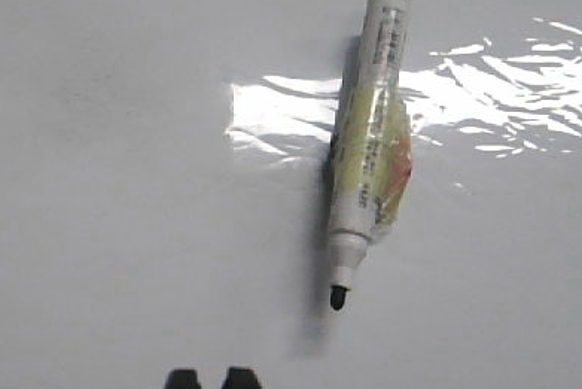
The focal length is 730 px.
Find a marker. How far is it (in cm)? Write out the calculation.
Position in the image: (374, 142)
Opposite edges: (336, 142), (410, 146)
Size in pixels = sqrt((410 - 336)^2 + (146 - 142)^2) = 74 px
Real size ≈ 2.8 cm
Depth = focal length * real size / size in pixels = 730 * 2.8 / 74 = 27.6 cm
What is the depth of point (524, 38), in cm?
30.3
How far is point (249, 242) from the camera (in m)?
0.269
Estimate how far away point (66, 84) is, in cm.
28.9
